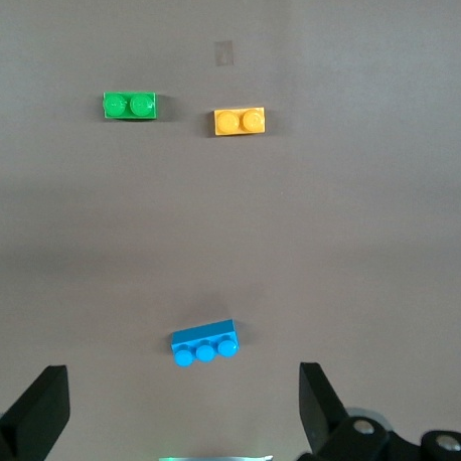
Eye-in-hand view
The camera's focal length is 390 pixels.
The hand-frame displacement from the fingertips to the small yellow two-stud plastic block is 0.035 meters to the right, 0.160 meters up and 0.332 meters forward.
